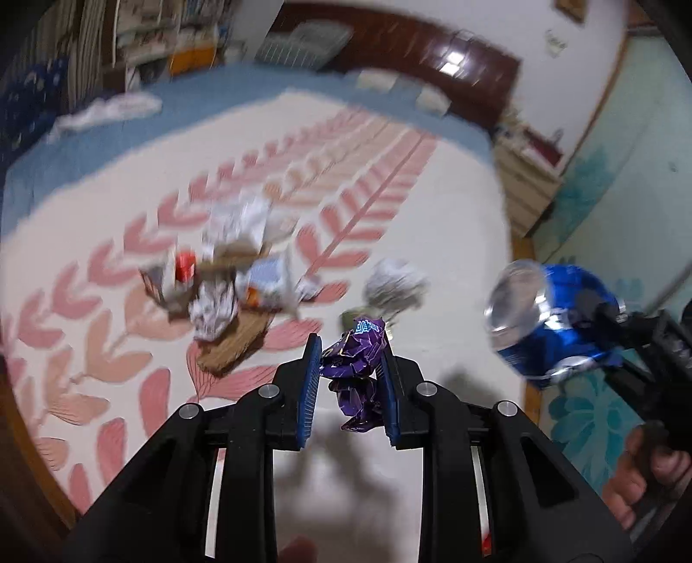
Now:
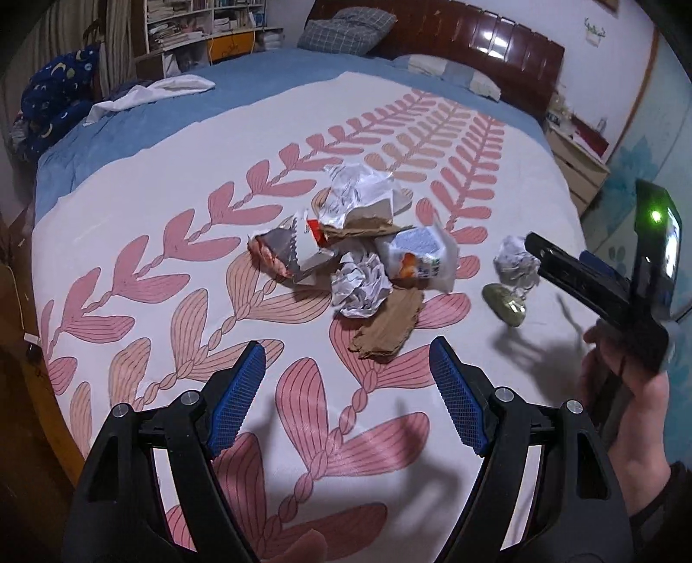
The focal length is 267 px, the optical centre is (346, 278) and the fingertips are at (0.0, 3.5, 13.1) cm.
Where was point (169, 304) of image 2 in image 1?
[86, 321]
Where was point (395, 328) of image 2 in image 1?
[231, 349]
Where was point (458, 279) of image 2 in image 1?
[317, 304]
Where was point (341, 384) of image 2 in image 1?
[183, 391]
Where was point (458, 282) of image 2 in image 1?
[315, 307]
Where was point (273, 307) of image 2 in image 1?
[153, 327]
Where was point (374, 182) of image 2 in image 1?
[254, 213]
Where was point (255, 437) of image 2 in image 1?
[124, 421]
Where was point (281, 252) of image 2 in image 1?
[158, 282]
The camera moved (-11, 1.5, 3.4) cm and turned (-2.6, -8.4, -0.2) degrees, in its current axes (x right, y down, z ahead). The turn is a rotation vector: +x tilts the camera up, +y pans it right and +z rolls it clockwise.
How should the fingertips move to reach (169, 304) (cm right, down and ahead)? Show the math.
Same point in image 1: (86, 321)
Lens distortion: too large to triangulate
Depth by eye: about 20.0 cm
Right of the camera: about -15.8 cm
Down from the camera: about 2.3 cm
From the fingertips = (right, down, depth) - fingertips = (-15.8, 2.3, 20.0) - (0.0, 3.5, 13.1) = (-15.8, -1.2, 6.9) cm
Between the fingers? no
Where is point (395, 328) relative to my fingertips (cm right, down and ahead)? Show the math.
Same point in image 1: (231, 349)
Lens distortion: too large to triangulate
Depth by eye: about 20.6 cm
Right of the camera: about 3.9 cm
Down from the camera: about 4.0 cm
From the fingertips = (right, down, depth) - fingertips = (3.9, 4.0, 20.6) - (0.0, 3.5, 13.1) = (3.9, 0.5, 7.5) cm
Between the fingers? no
